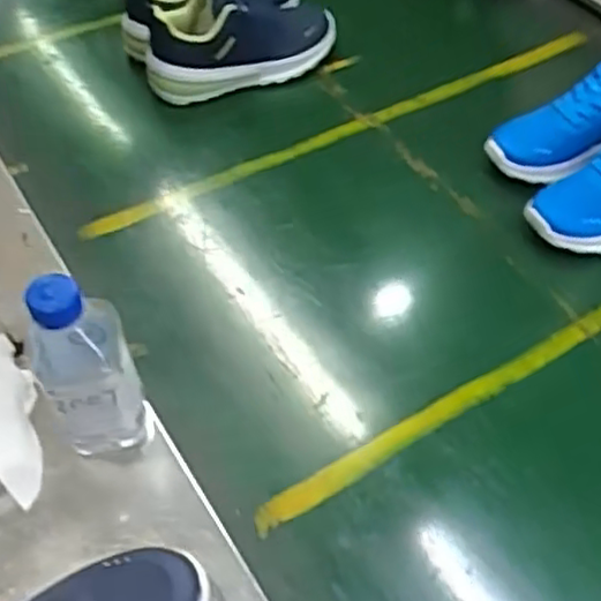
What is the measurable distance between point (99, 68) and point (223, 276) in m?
0.421

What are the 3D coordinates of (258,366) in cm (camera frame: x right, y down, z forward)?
(-3.5, 5.6, 65.3)

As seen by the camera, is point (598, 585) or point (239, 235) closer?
point (598, 585)

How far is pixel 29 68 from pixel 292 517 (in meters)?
0.656

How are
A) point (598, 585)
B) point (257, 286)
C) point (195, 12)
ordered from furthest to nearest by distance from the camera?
point (195, 12) > point (257, 286) > point (598, 585)

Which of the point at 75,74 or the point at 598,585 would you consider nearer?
the point at 598,585

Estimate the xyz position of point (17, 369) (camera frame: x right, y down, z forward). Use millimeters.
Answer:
(-222, 54, 612)

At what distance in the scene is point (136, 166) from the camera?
1.151 m

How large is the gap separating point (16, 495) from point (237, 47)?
20.30 inches

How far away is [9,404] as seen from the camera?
1.956 ft

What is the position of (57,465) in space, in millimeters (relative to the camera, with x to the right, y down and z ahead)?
(-178, 121, 567)

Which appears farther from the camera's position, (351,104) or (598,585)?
(351,104)

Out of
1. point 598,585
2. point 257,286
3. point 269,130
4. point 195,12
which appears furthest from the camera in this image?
point 269,130

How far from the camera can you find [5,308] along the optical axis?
609 millimetres

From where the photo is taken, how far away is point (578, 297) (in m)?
0.734

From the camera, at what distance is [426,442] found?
60.1cm

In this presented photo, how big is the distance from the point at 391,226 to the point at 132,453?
32.1 centimetres

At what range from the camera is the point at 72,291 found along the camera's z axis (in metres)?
0.475

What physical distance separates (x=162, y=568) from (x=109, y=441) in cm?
11.7

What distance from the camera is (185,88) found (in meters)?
0.851

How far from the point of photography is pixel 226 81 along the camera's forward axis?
2.798 ft

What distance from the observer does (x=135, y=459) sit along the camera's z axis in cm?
58.0

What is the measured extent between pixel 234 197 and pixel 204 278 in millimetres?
104
